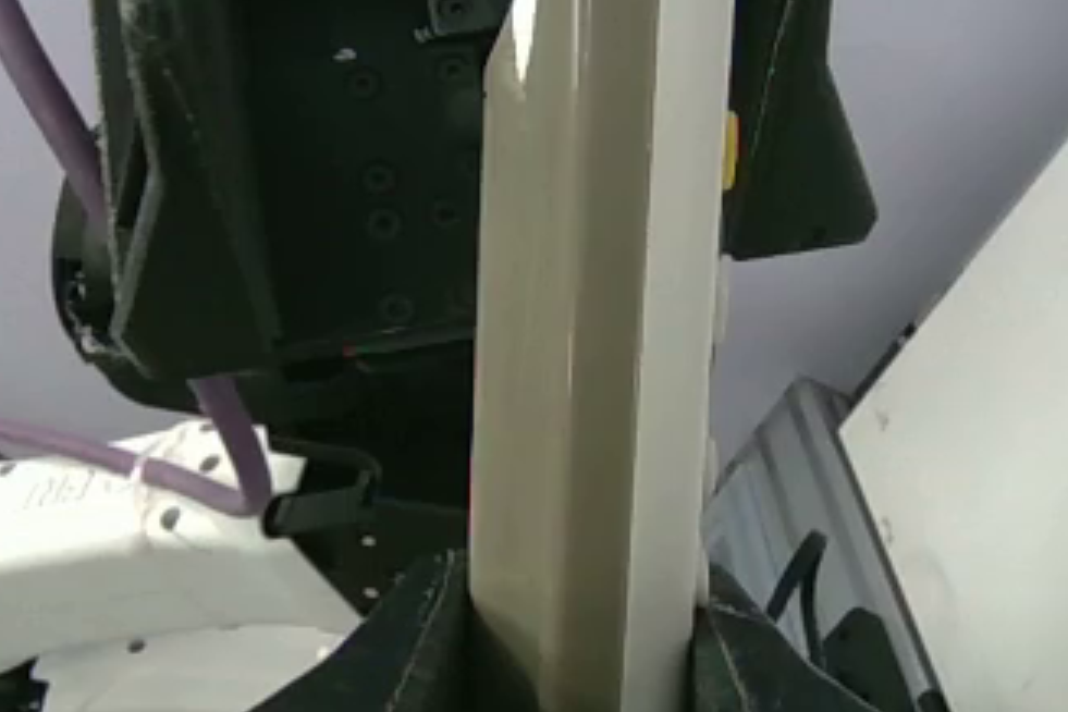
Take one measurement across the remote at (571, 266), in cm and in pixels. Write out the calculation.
Actual size ~ 2.2 cm
Opposite edges: (481, 262), (719, 273)
Size in the image = sqrt((719 - 481)**2 + (273 - 262)**2) = 238 px
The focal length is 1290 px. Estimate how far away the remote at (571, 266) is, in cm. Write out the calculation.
Depth = focal length * actual size / size in the image = 1290 * 2.2 / 238 = 11.9 cm
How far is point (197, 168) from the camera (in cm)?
14.7
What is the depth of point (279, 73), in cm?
20.7
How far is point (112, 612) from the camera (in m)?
0.41
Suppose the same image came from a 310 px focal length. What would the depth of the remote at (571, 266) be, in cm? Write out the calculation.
Depth = focal length * actual size / size in the image = 310 * 2.2 / 238 = 2.9 cm
